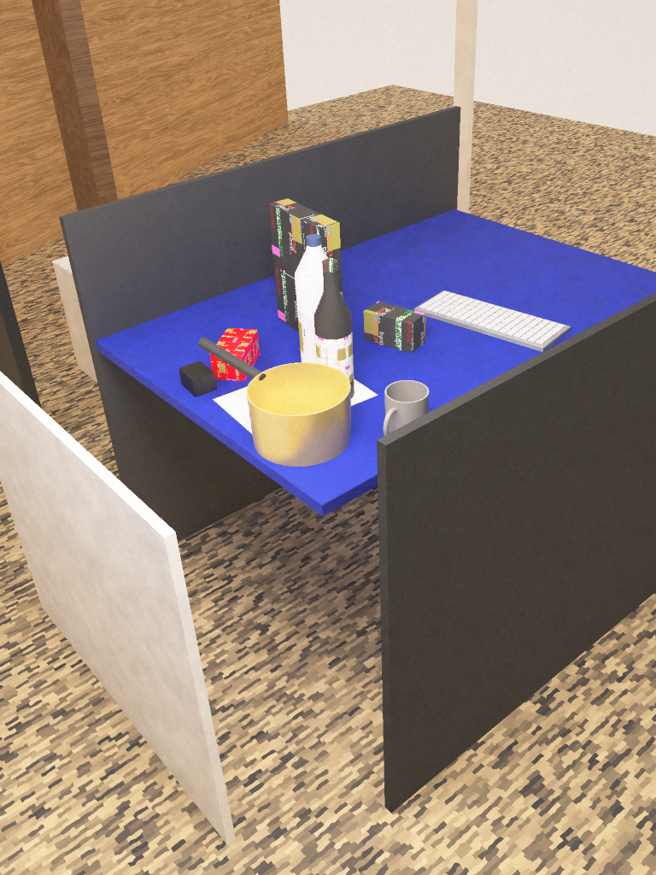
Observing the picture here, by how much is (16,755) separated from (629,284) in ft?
6.179

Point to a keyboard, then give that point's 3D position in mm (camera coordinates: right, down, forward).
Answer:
(494, 320), at (397, -278, 2043)

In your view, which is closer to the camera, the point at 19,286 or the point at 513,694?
the point at 513,694

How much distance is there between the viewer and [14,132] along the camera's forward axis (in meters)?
4.312

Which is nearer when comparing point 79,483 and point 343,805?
point 79,483

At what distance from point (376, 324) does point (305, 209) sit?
30.4cm

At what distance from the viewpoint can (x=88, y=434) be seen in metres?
3.071

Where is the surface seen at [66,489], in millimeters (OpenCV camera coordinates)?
(-502, 99, 1639)

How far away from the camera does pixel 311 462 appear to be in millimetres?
1615

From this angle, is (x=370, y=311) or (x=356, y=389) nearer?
(x=356, y=389)

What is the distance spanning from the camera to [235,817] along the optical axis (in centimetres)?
180.9

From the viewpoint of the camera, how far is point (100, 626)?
6.171ft

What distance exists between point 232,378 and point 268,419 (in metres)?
0.353

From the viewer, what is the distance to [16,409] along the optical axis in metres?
1.696

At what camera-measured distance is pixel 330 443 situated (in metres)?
1.610

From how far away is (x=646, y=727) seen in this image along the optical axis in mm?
1941

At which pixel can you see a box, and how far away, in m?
[239, 347], 1.893 m

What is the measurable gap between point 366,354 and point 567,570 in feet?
2.159

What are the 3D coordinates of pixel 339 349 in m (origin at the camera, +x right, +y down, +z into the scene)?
(0.023, -0.177, 1.730)
